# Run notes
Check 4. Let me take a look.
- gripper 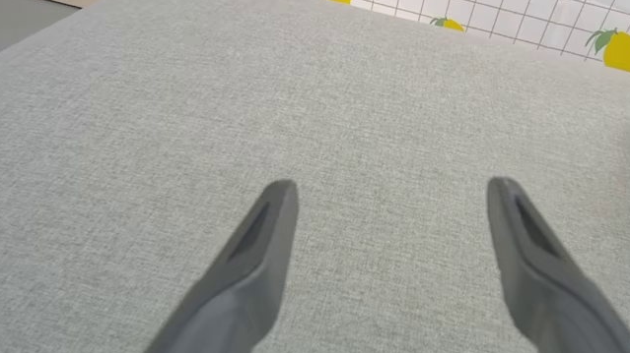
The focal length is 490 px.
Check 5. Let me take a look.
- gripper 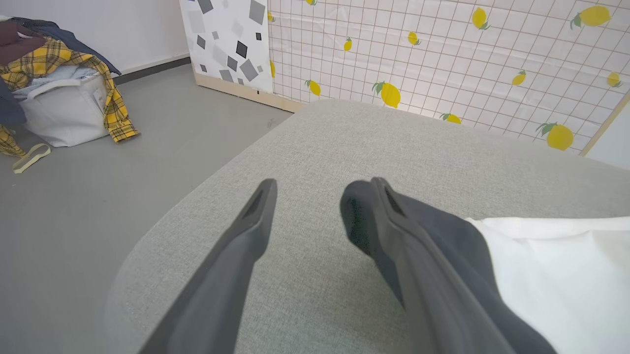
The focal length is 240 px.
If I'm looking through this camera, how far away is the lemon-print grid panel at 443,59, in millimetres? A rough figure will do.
Approximately 801 millimeters.
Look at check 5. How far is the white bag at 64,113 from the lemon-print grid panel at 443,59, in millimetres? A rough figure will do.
It's about 1344 millimeters.
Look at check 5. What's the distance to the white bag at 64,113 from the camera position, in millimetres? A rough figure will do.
The depth is 818 millimeters.
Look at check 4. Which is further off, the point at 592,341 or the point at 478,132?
The point at 478,132, it's more distant.
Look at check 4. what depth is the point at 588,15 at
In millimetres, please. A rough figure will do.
It's roughly 828 millimeters from the lens.
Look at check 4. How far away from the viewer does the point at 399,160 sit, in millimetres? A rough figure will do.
I'd say 266 millimeters.
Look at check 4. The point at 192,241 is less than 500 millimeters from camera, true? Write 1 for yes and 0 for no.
1
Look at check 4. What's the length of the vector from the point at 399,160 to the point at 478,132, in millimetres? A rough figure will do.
About 63 millimeters, straight-line.
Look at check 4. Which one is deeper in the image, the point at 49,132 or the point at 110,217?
Looks like the point at 49,132.
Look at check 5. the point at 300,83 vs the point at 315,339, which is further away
I think the point at 300,83.
